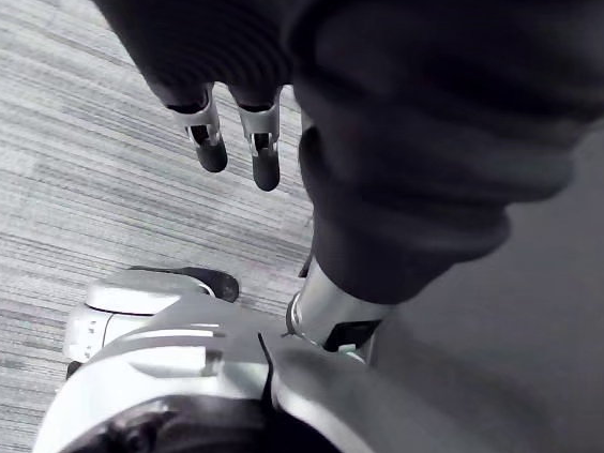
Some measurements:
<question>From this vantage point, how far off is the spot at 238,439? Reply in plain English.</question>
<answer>About 8.5 centimetres.</answer>
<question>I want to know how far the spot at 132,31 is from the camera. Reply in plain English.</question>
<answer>I'd say 7.1 centimetres.</answer>
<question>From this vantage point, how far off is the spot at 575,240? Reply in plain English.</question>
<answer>About 22.3 centimetres from the camera.</answer>
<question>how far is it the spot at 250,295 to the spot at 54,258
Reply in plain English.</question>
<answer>Best guess: 30.6 centimetres.</answer>
